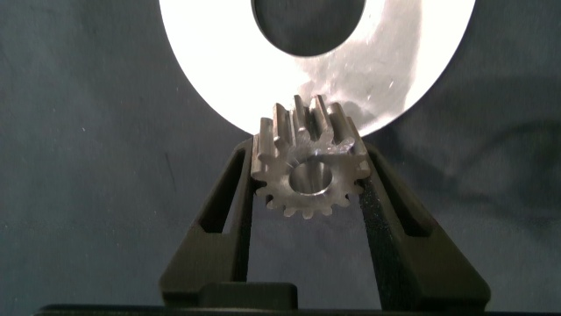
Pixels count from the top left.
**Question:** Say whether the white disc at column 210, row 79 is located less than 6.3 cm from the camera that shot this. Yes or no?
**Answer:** no

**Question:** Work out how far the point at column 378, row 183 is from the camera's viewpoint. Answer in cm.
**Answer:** 9.4 cm.

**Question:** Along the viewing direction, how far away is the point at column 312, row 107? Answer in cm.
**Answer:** It's about 11.9 cm away.

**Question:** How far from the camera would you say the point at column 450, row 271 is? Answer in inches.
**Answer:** 2.6 in.

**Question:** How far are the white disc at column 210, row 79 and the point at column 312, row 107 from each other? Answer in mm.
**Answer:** Looks like 59 mm.

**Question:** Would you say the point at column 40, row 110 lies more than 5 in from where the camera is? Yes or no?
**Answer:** yes

